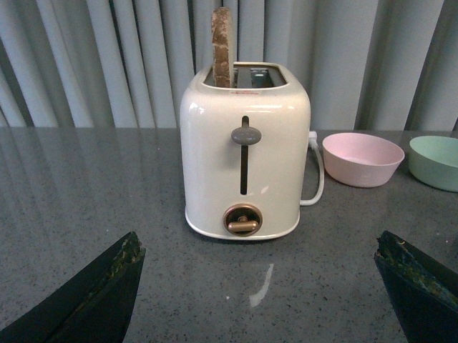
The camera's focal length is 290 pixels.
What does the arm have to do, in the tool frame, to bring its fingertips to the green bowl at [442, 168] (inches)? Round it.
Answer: The hand-frame displacement from the fingertips to the green bowl at [442, 168] is 11 inches right, 5 inches down and 10 inches forward.
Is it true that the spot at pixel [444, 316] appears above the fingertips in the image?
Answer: No.
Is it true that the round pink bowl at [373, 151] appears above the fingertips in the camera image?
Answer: Yes.
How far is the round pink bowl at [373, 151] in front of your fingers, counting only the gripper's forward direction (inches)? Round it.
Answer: 14 inches in the pointing direction.
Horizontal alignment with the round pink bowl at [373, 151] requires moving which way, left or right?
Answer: Right!
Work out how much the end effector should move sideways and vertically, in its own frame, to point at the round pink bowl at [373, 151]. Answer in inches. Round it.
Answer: The gripper should go 9 inches right and 5 inches down.
